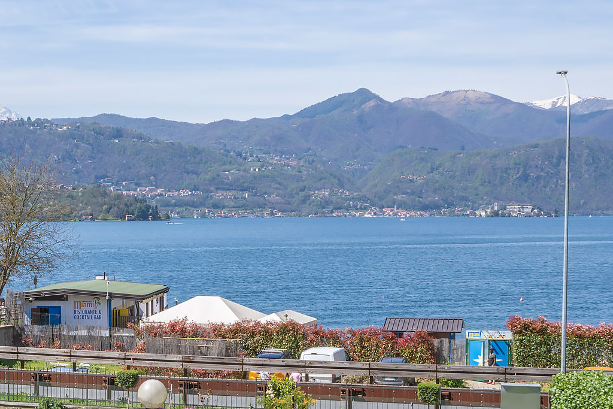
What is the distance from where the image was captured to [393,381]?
25.4 metres

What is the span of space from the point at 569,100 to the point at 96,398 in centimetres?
1610

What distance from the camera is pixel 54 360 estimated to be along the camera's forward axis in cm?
2691

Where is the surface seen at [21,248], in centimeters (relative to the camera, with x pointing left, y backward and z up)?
(1658, -4894, -253)

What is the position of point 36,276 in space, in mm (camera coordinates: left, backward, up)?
(16586, -51761, -4406)

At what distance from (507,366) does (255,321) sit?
1006cm

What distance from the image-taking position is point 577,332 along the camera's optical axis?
3138 cm

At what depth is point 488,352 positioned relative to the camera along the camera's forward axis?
111ft

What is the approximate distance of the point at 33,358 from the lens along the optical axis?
2596 cm

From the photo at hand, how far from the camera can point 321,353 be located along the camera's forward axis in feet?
95.8

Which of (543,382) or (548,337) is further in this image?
(548,337)

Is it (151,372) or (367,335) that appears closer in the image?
(151,372)

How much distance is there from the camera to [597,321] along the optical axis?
68.5 metres

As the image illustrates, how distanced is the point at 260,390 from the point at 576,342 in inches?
547

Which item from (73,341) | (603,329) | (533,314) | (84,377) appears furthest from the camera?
(533,314)

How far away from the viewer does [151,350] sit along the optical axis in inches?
1284

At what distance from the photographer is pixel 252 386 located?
22.1 meters

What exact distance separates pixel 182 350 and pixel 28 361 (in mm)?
6101

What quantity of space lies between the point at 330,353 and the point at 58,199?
3238cm

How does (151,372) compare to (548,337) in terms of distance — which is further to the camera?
(548,337)

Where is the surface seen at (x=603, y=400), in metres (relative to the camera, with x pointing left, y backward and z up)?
(-4.98, -14.95, -3.32)

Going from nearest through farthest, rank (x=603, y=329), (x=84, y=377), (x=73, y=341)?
1. (x=84, y=377)
2. (x=603, y=329)
3. (x=73, y=341)

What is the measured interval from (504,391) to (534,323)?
13.9 m
